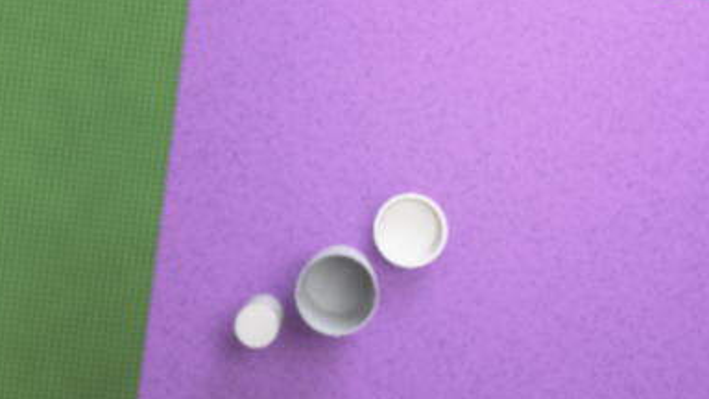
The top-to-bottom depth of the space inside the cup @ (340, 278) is 9.8 cm.
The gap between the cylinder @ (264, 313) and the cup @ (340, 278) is 2.9 cm.
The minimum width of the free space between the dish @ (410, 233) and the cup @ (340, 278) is 1.8 cm.
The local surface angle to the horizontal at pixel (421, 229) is 0 degrees.
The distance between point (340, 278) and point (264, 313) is 10.1 cm.
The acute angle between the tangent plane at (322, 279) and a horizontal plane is 0 degrees.
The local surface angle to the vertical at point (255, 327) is 90 degrees.
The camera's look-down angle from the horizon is 87 degrees.
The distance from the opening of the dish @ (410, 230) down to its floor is 2.8 cm.
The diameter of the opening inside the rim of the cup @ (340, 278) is 7.6 cm.
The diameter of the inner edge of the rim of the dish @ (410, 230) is 6.9 cm.
